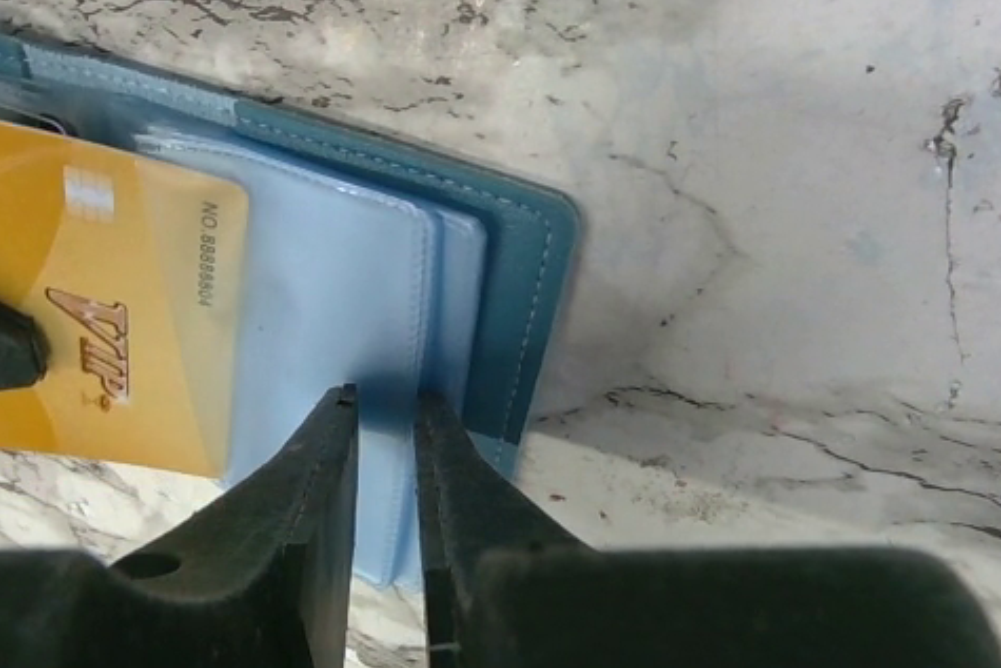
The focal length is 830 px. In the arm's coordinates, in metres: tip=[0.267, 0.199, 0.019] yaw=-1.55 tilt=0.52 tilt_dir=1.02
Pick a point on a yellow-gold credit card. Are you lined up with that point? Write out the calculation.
Yellow-gold credit card: at (114, 247)
Where the gripper would land: (391, 409)
Error right in the picture ≈ -0.053 m
Error up in the picture ≈ 0.024 m
Picture right, in the arm's axes = (cos(yaw), sin(yaw)) = (cos(-1.55), sin(-1.55)) = (0.021, -1.000)
Picture up, in the arm's axes = (-sin(yaw), cos(yaw)) = (1.000, 0.021)
Move = error right × picture right + error up × picture up = -0.053 × (0.021, -1.000) + 0.024 × (1.000, 0.021) = (0.023, 0.054) m
Goal = tip + move = (0.267, 0.199) + (0.023, 0.054) = (0.290, 0.253) m
Length of the move = √(0.023² + 0.054²) = 0.059 m
Lined up (within 0.02 m)? 0.059 ≥ 0.02, so no
